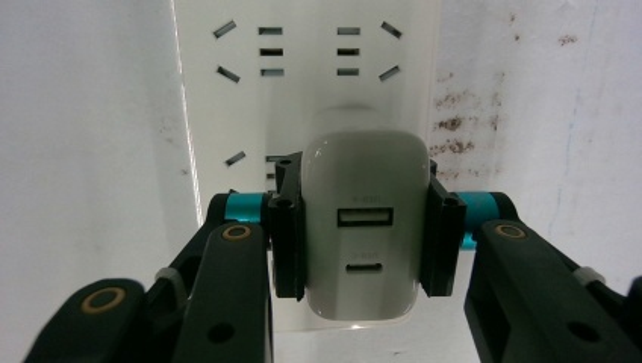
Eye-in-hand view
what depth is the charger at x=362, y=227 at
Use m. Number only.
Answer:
0.086
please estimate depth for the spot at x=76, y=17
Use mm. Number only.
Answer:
123
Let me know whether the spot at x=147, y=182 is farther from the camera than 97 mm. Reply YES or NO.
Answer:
YES
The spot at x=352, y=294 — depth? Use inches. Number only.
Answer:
3.6
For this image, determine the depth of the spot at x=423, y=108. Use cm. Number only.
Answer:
11.7
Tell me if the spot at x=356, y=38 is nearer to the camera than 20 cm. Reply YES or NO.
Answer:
YES
